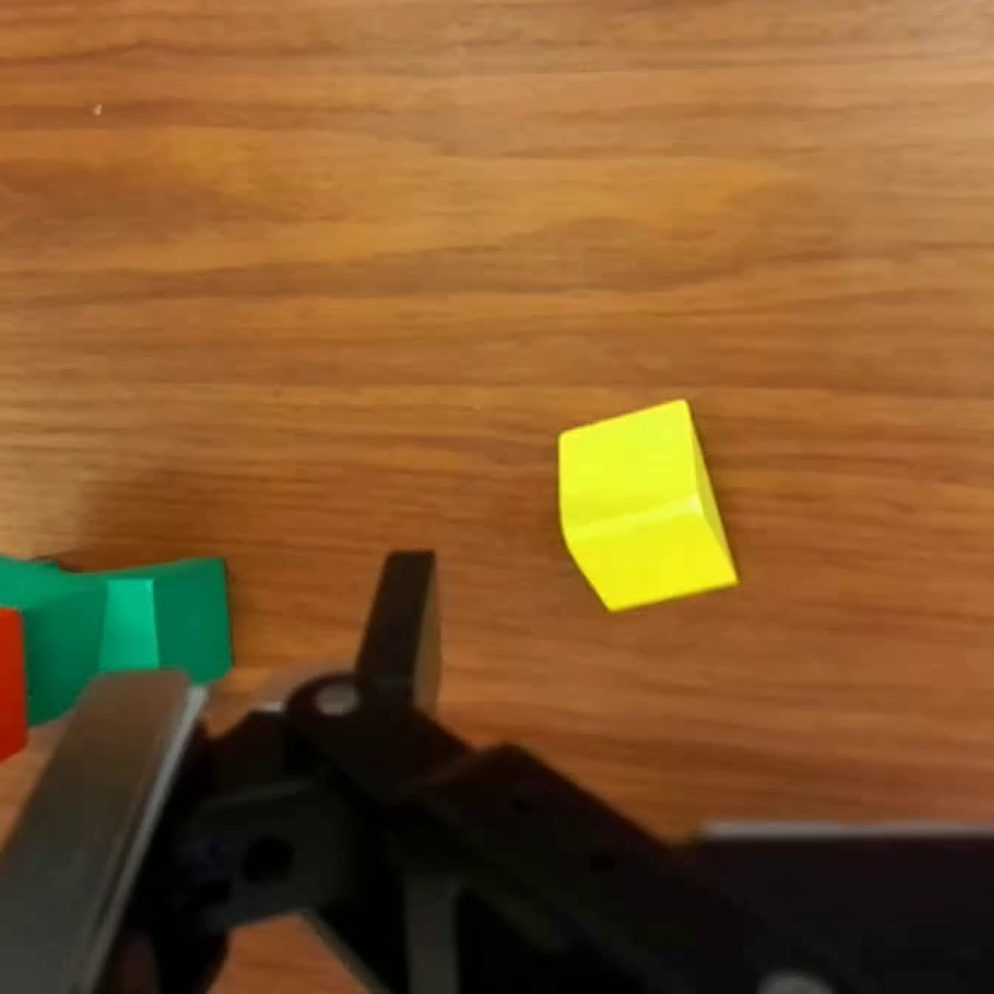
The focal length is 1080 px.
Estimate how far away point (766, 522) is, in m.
0.24
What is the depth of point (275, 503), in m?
0.27
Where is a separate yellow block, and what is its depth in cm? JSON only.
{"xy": [645, 508], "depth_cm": 21.2}
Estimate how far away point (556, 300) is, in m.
0.25
